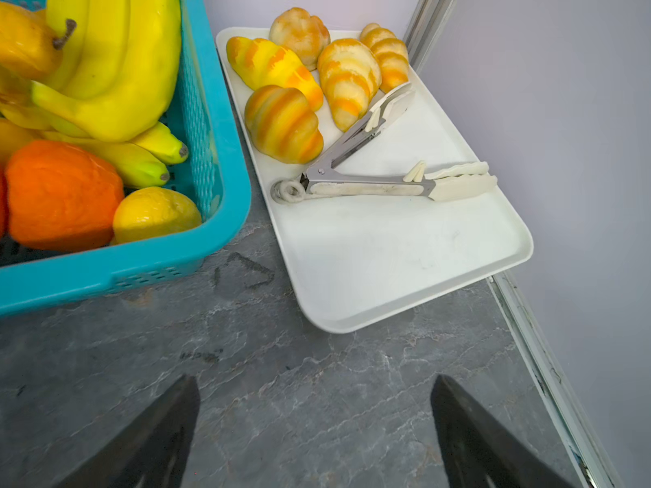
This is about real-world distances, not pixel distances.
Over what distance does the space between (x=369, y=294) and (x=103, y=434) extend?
0.201 m

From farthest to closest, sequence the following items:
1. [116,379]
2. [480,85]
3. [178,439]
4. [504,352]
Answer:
[480,85] → [504,352] → [116,379] → [178,439]

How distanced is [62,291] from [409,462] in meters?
0.224

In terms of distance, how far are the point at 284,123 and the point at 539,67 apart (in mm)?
279

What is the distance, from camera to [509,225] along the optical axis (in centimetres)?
31.5

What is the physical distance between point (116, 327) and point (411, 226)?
0.864 feet

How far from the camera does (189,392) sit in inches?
3.37

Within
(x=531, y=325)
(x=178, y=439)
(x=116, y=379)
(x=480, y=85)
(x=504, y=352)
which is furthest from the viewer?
(x=480, y=85)

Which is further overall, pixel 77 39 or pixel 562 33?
pixel 562 33

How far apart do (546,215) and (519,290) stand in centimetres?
9.0

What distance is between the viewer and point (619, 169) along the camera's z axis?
0.251 metres

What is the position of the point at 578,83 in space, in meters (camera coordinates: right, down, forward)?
(0.242, -0.145, 0.268)

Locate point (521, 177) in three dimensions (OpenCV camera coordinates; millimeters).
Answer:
(229, -73, 330)

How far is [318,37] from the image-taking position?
1.084 ft

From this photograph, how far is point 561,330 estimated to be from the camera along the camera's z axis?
0.311 m

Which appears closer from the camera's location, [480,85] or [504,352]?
[504,352]

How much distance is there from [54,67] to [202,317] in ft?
0.592

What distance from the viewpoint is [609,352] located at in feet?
0.911

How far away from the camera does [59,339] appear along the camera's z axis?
178 millimetres

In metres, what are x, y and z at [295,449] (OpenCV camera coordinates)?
(-0.020, 0.127, 0.185)

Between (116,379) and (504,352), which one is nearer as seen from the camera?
(116,379)

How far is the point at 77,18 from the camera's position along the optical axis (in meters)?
0.193

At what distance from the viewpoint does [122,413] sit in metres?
0.170
